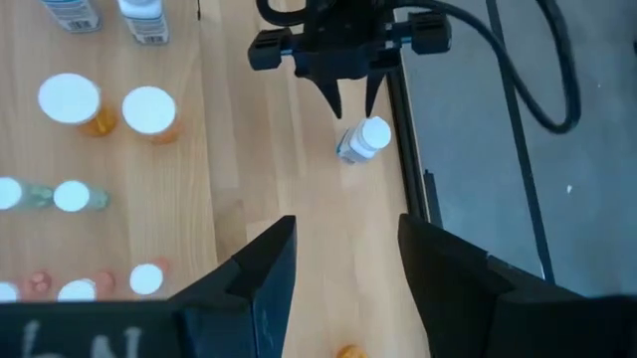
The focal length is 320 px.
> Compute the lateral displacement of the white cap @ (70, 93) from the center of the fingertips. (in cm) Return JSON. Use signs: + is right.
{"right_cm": -22.6}
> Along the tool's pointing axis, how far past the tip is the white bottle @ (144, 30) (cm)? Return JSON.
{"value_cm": 27.2}
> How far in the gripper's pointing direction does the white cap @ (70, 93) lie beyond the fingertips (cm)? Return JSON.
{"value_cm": 19.0}
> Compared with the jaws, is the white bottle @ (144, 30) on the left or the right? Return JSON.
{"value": "left"}
